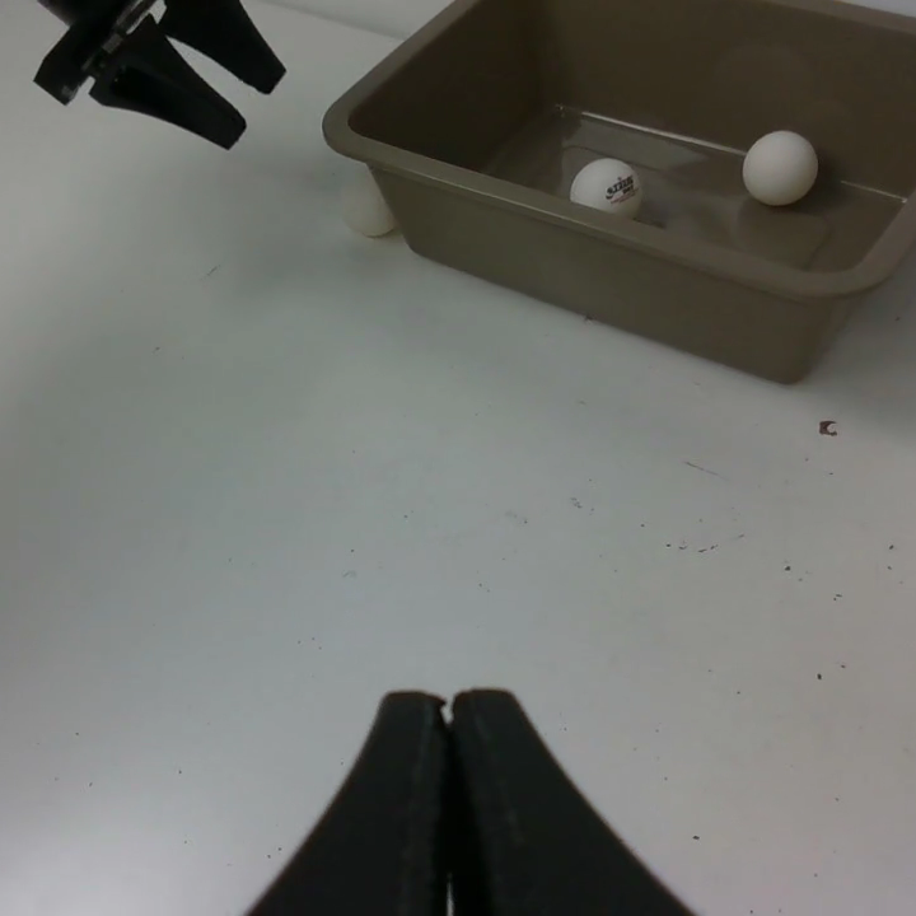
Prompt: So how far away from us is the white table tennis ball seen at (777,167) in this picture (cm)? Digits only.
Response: 64.2

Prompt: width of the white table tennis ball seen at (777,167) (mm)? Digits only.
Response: 39

